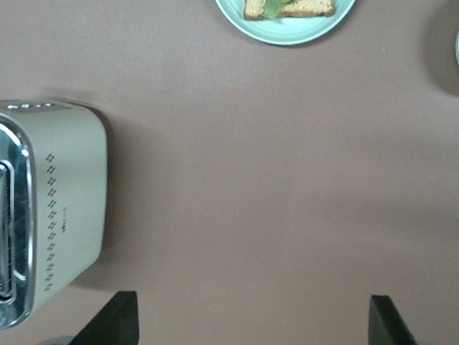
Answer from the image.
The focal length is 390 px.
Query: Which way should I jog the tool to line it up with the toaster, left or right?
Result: Easy: left.
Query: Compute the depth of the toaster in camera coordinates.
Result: Its depth is about 41 cm.
